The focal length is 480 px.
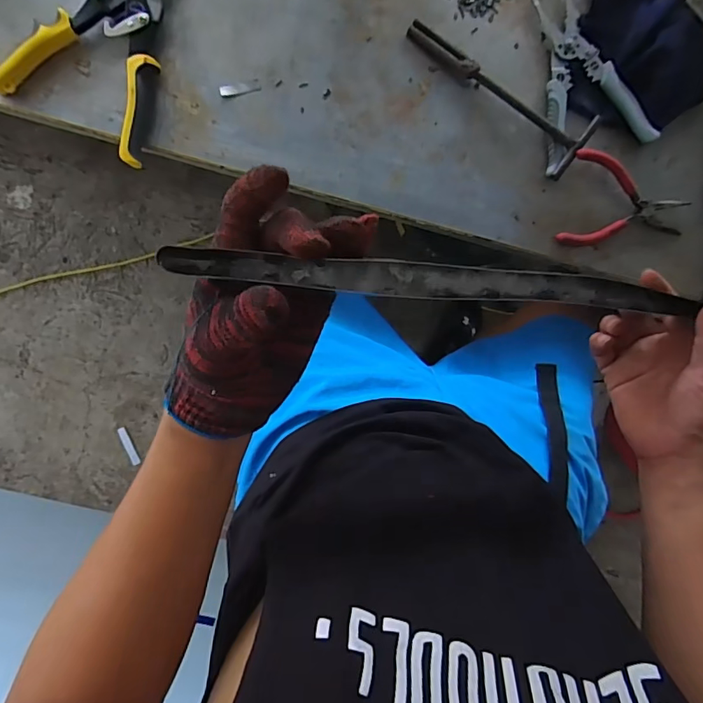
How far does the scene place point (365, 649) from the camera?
265 mm

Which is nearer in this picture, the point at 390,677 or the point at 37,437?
the point at 390,677

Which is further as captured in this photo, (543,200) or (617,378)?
(543,200)

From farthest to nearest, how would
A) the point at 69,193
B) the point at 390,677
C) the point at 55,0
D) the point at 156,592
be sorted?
the point at 69,193
the point at 55,0
the point at 156,592
the point at 390,677

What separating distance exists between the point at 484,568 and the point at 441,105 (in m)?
0.452

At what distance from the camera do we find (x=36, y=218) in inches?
47.00

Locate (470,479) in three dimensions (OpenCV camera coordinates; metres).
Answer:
(0.102, 0.108, 0.406)

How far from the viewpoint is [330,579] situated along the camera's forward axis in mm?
307

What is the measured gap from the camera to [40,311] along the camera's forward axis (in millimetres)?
1211

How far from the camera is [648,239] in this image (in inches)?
20.69

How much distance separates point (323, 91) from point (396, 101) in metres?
0.078

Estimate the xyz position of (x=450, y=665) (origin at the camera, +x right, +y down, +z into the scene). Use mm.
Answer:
(56, 176, 273)

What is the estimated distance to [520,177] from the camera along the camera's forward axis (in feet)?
1.692

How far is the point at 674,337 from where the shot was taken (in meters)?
0.387

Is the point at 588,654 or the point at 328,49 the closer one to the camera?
the point at 588,654

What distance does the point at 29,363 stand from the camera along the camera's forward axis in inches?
47.68

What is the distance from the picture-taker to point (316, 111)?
50.0cm

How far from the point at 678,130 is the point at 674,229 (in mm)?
112

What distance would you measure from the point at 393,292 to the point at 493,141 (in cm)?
30.6

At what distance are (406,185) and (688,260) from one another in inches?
13.32

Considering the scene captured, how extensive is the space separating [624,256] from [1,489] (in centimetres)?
143.3

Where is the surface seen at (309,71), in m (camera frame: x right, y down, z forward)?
(-0.044, -0.296, 0.496)

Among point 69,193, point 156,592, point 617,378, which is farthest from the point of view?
point 69,193
